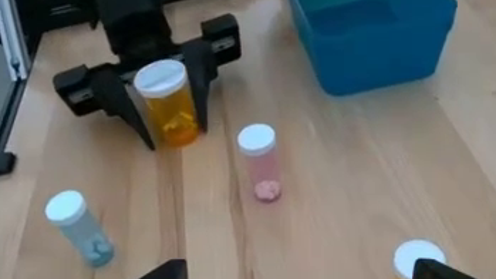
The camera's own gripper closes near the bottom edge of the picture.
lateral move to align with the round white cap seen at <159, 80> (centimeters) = 9 to the left
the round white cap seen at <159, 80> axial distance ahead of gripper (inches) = 12
